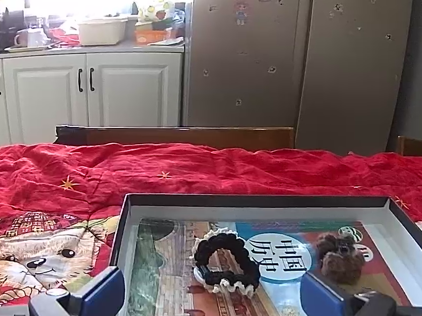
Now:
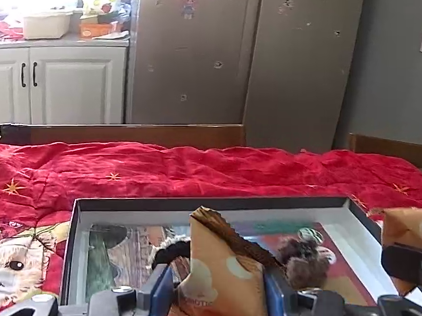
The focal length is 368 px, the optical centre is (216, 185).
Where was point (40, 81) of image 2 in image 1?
[97, 86]
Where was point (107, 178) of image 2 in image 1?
[159, 176]
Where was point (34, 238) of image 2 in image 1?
[86, 229]
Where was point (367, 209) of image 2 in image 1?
[409, 210]
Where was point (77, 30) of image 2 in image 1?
[132, 36]
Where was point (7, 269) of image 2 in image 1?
[59, 257]
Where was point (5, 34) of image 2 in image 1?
[61, 40]
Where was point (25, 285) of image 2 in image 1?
[75, 271]
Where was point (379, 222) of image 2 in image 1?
[420, 223]
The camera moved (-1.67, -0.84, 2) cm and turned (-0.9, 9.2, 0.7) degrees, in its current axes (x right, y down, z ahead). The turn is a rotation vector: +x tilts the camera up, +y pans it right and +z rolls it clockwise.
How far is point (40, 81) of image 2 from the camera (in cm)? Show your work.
Same point in image 1: (97, 86)
Lens distortion: too large to triangulate
Estimated depth ≈ 150.9 cm
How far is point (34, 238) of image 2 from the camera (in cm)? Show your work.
Same point in image 1: (86, 229)
Lens distortion: too large to triangulate
Estimated depth ≈ 34.6 cm
